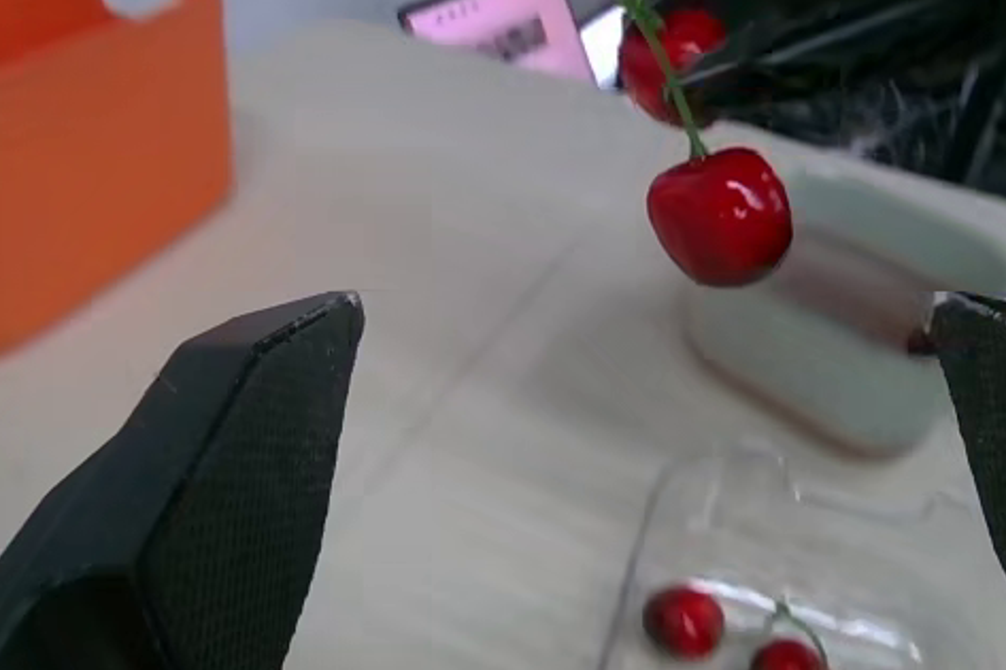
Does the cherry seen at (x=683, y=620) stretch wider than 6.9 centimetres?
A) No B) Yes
A
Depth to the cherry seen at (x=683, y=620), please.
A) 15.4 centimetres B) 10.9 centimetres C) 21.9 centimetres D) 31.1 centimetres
D
